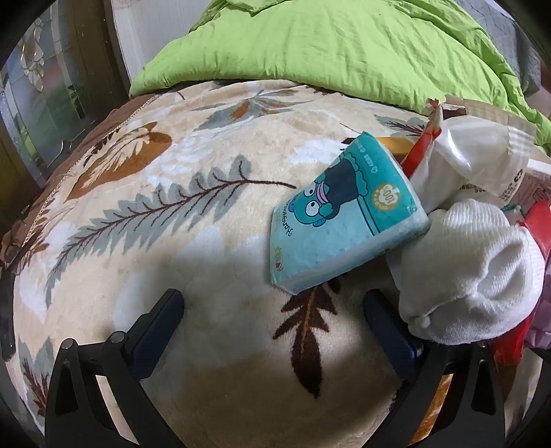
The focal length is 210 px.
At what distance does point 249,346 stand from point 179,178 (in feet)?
0.469

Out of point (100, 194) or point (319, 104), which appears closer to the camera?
point (100, 194)

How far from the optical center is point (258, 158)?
184 millimetres

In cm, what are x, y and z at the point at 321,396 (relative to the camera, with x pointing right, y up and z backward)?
(2.2, -7.7, -7.3)

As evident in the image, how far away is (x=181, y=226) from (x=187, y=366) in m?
0.091

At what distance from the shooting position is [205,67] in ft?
1.047

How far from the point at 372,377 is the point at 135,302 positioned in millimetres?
136

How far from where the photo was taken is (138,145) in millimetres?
219

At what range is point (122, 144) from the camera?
23.3 cm

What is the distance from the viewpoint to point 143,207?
0.486 feet

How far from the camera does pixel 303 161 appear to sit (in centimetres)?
18.2

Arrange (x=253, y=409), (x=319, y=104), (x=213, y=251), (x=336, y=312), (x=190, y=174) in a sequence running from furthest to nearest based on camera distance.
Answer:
(x=319, y=104)
(x=190, y=174)
(x=213, y=251)
(x=336, y=312)
(x=253, y=409)

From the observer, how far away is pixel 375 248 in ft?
0.245

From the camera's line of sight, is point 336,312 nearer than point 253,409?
No

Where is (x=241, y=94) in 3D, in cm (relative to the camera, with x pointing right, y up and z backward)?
(-5.5, 22.2, -29.5)

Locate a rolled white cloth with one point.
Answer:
(472, 272)

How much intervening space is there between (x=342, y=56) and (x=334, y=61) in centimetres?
3.1

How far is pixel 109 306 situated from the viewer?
98 millimetres
